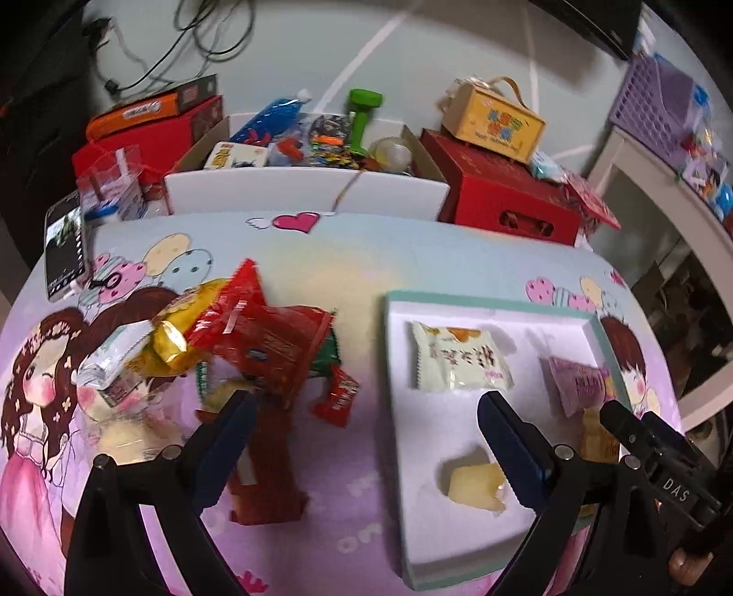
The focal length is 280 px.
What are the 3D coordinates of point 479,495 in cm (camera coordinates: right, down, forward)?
(7.4, 11.7, 14.5)

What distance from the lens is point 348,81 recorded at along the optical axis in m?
0.45

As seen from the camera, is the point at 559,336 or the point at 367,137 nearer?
the point at 559,336

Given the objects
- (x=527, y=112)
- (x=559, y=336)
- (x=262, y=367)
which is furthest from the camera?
(x=527, y=112)

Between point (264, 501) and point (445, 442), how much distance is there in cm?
13.6

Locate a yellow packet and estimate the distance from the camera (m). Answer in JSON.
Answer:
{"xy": [181, 333], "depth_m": 0.166}

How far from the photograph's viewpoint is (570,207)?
0.46 m

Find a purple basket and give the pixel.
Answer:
(654, 105)

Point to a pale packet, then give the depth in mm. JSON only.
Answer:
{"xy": [457, 359], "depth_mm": 217}

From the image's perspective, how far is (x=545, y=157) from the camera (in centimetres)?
49.9

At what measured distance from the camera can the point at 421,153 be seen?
45.8 centimetres

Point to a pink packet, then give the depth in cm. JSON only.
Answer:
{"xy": [578, 383], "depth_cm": 20.6}

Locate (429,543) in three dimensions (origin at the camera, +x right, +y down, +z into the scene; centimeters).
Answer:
(4.5, 16.0, 14.6)

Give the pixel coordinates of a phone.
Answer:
(66, 247)

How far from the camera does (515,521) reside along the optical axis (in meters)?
0.16

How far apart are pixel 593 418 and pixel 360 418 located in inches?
8.41

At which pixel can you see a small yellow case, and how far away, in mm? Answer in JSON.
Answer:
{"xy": [497, 121], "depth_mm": 441}

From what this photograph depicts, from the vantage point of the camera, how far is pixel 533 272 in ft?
1.13

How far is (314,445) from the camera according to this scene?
180 mm

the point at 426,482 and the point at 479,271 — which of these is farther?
the point at 479,271

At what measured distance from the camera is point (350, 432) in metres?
0.19

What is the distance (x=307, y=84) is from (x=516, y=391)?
661 mm

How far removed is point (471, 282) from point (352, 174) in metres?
0.20
